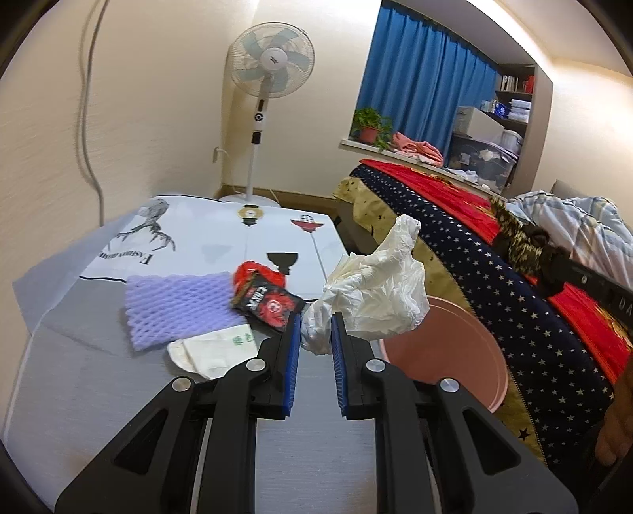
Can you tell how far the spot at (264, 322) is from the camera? 11 inches
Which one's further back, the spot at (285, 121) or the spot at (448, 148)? the spot at (448, 148)
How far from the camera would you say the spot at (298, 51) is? 35 inches
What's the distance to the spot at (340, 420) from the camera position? 8 inches
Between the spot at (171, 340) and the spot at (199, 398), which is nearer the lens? the spot at (199, 398)
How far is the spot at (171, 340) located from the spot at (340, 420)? 8 inches
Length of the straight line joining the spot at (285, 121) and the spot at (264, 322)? 55 inches
